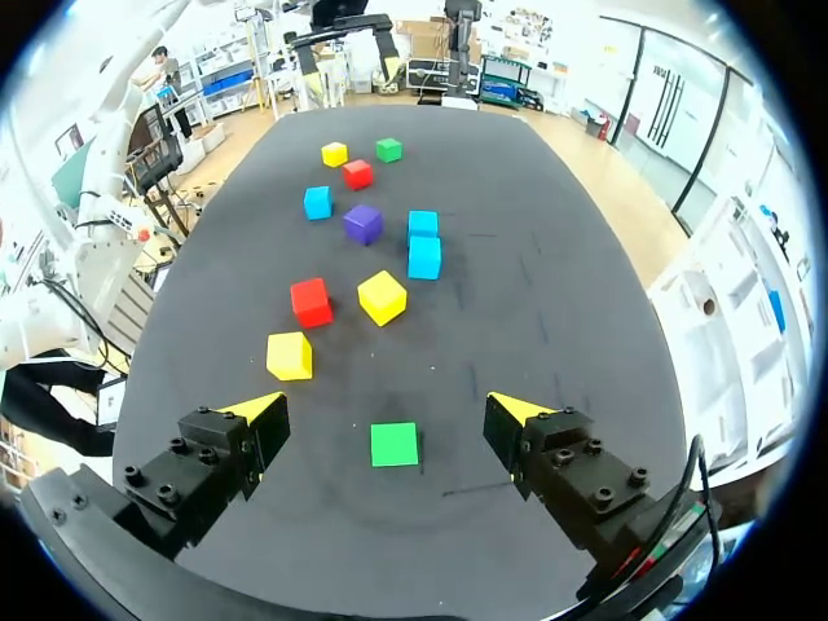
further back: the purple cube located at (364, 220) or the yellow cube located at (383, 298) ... The purple cube.
